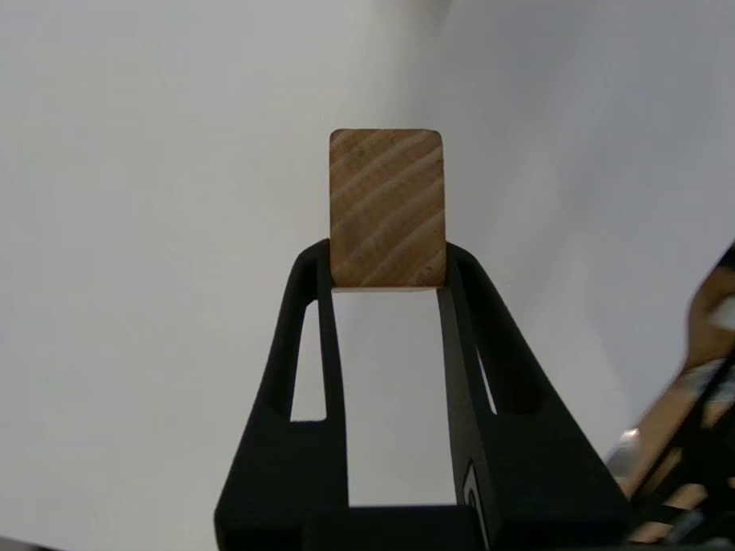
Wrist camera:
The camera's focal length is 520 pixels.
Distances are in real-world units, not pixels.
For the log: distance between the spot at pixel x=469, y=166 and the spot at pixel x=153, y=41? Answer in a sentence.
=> The distance separating the spot at pixel x=469, y=166 and the spot at pixel x=153, y=41 is roughly 16.1 cm.
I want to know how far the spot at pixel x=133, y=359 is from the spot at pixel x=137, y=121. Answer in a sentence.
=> The spot at pixel x=133, y=359 and the spot at pixel x=137, y=121 are 17.0 cm apart.
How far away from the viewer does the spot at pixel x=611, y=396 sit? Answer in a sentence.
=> The z-distance from the camera to the spot at pixel x=611, y=396 is 33.1 cm.
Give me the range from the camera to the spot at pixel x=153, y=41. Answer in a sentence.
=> From the lens, the spot at pixel x=153, y=41 is about 23.8 cm away.
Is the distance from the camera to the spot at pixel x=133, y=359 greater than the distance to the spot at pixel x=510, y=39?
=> Yes
